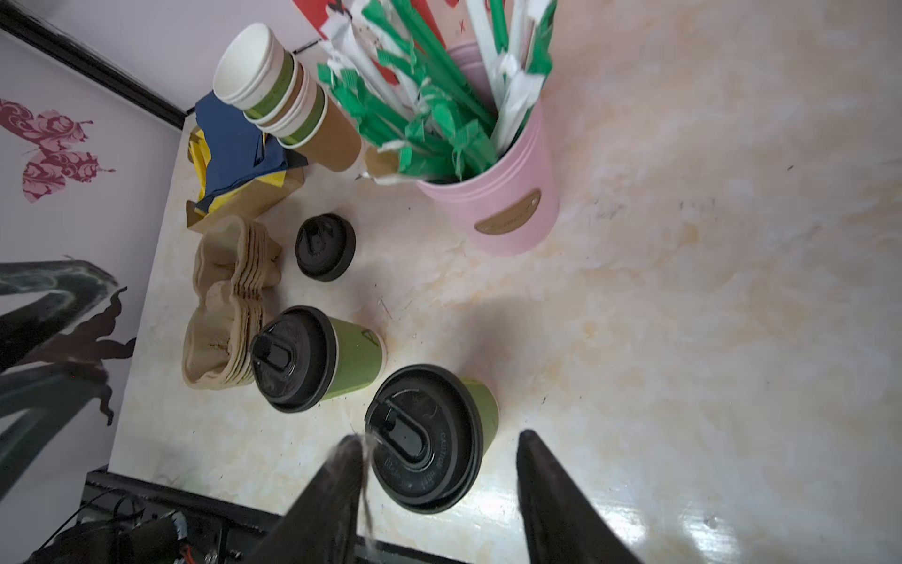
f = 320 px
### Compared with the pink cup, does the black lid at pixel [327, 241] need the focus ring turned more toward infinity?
yes

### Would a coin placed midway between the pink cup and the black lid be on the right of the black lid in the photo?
yes

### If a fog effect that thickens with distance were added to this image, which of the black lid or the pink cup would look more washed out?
the black lid

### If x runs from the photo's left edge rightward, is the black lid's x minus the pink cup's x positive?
no

